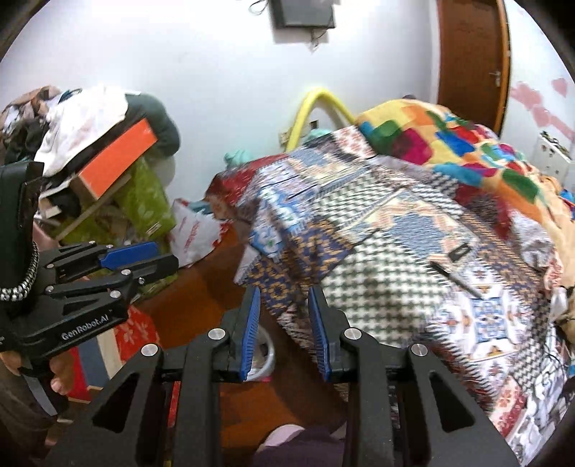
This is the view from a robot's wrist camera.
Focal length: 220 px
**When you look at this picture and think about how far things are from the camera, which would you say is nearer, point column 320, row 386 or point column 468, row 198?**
Point column 468, row 198.

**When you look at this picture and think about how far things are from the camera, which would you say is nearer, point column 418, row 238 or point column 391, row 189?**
Point column 418, row 238.

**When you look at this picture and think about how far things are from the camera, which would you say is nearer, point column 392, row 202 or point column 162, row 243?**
Point column 392, row 202.

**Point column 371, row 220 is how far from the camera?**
17.3 in.

